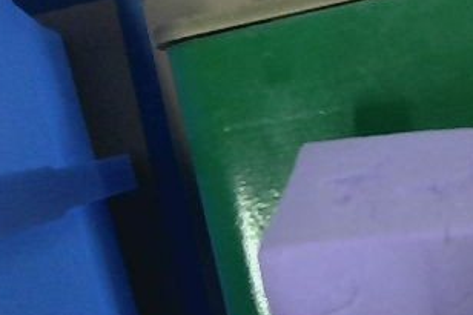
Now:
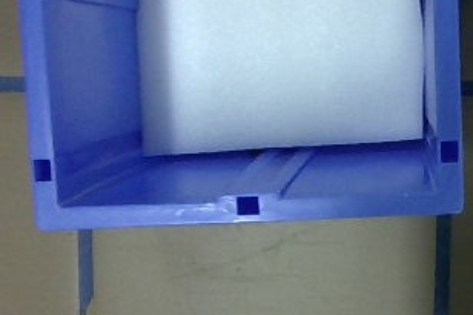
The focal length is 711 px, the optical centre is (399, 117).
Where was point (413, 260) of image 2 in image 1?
out of view
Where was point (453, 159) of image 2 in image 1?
out of view
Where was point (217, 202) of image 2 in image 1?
out of view
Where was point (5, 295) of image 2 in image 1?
out of view
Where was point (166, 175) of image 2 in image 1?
out of view
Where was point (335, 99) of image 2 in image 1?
out of view
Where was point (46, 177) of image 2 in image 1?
out of view
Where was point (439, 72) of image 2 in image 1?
out of view
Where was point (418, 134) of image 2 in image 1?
out of view
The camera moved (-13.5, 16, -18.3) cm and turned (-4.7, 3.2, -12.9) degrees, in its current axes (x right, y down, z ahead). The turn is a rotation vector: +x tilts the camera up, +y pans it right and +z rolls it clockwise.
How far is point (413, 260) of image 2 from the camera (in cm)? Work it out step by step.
In image 1: out of view, so can't triangulate
Estimated depth ≈ 47.8 cm
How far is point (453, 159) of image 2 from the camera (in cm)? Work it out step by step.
In image 1: out of view, so can't triangulate
Estimated depth ≈ 33.3 cm
